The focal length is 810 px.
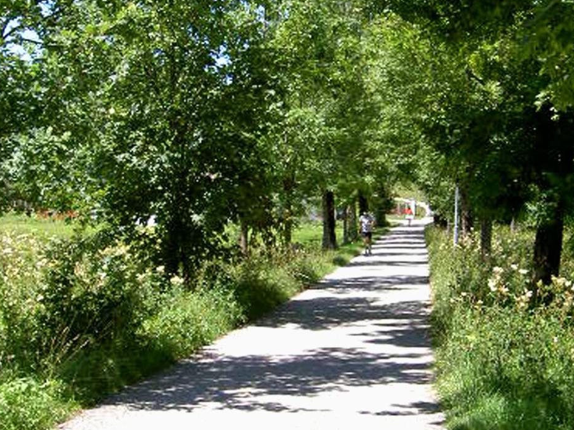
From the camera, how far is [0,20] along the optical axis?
7883 millimetres

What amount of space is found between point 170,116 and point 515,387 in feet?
30.7

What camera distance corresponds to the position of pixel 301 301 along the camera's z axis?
714 inches

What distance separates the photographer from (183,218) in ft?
49.3

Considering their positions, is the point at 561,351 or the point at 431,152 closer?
the point at 561,351

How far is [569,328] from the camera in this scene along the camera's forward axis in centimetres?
842

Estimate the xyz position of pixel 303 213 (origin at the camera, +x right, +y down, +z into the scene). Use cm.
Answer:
(53, -4, 2682)

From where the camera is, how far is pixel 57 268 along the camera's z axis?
970cm

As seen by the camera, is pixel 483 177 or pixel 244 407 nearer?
pixel 244 407

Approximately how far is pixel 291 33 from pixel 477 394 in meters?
10.0

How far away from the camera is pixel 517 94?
12.8 m

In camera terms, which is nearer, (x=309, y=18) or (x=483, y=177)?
(x=483, y=177)

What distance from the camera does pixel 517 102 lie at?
12.7 m

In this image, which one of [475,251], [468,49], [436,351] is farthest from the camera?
[475,251]

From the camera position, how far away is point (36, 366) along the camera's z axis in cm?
813

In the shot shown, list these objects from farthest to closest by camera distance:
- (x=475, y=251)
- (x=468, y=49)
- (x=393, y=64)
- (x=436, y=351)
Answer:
(x=393, y=64)
(x=475, y=251)
(x=468, y=49)
(x=436, y=351)

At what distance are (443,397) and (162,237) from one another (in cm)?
791

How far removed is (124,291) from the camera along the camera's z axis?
33.1ft

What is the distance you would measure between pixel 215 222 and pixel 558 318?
24.6 feet

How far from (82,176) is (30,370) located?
204 cm

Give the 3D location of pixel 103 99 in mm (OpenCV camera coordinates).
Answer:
(-2400, -1508, 10589)

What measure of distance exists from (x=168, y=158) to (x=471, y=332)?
7401mm

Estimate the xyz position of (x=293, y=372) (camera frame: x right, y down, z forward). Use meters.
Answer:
(0.09, 1.99, 10.22)
